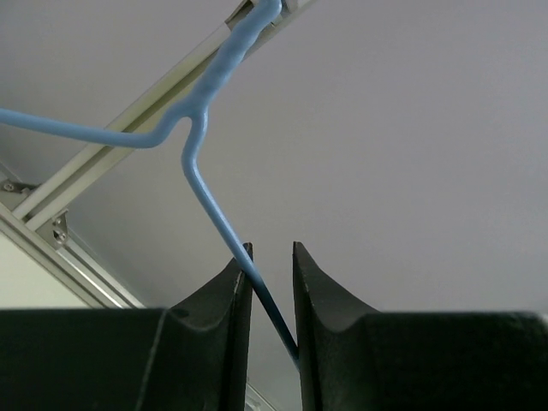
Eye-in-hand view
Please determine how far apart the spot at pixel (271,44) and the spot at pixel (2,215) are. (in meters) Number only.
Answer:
0.443
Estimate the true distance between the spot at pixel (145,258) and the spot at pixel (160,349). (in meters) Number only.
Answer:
0.635
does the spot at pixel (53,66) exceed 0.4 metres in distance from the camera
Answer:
yes
